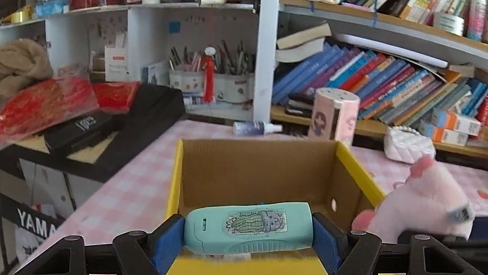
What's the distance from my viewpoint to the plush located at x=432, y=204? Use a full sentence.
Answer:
The camera is separated from the plush located at x=432, y=204 by 6.3 inches.
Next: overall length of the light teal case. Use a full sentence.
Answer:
The physical length of the light teal case comes to roughly 2.3 inches.
